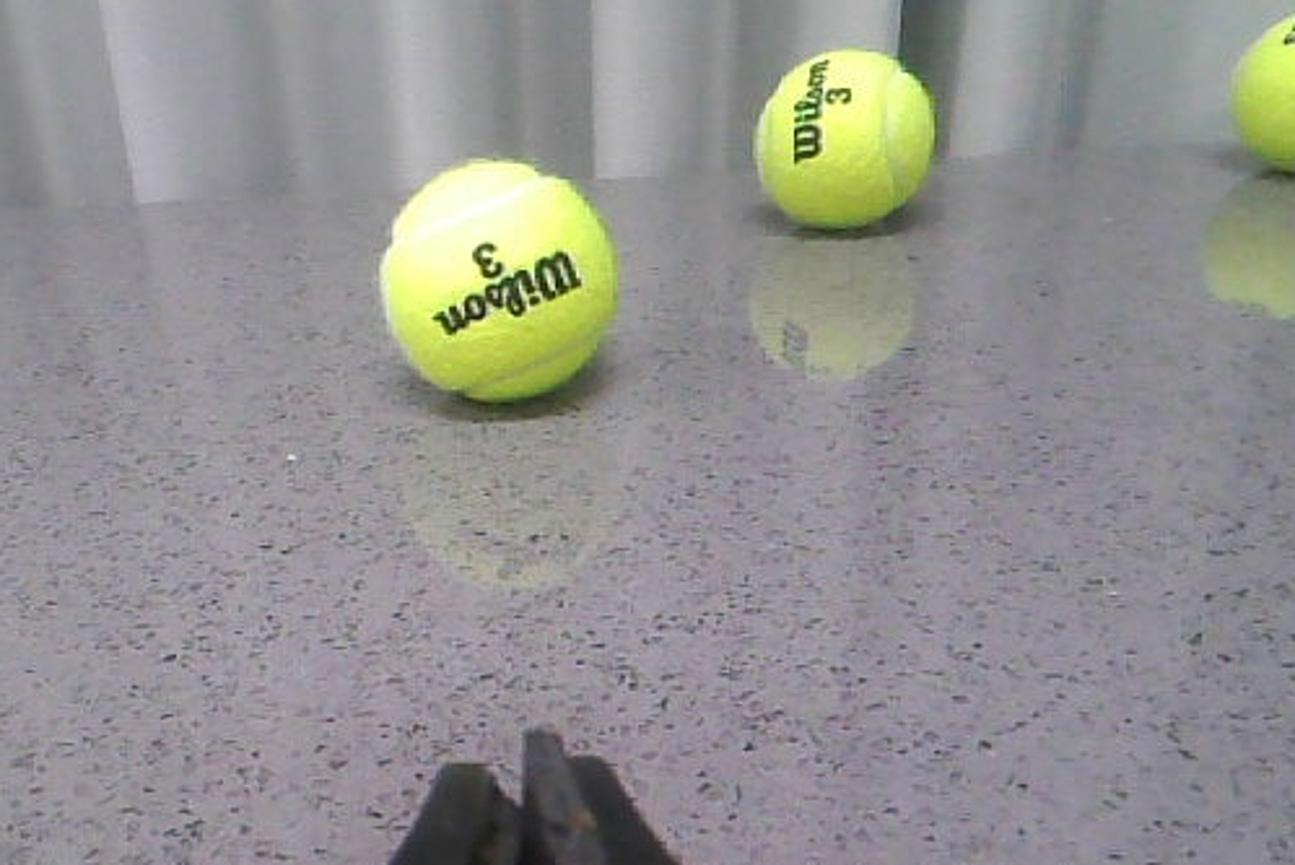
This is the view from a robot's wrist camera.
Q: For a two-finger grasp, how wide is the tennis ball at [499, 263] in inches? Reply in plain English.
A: My estimate is 2.6 inches.
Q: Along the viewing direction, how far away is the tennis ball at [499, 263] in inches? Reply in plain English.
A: Approximately 13.5 inches.
